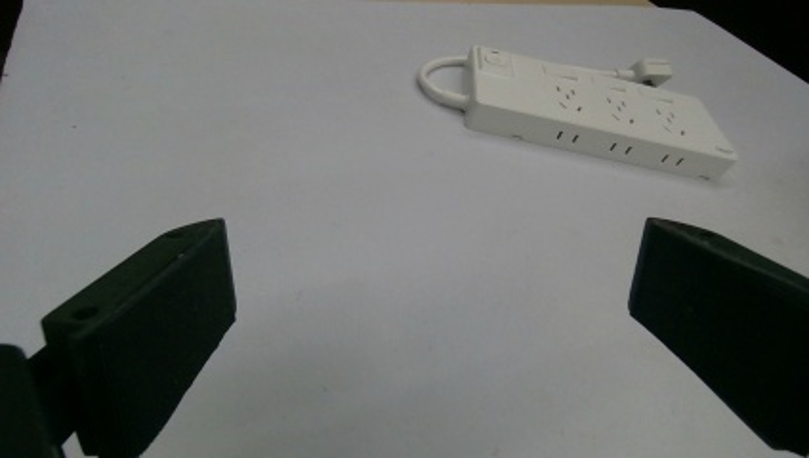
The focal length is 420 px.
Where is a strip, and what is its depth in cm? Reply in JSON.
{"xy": [598, 113], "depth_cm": 31.2}
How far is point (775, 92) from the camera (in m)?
0.47
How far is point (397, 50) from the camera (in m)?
0.36
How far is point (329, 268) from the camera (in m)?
0.21
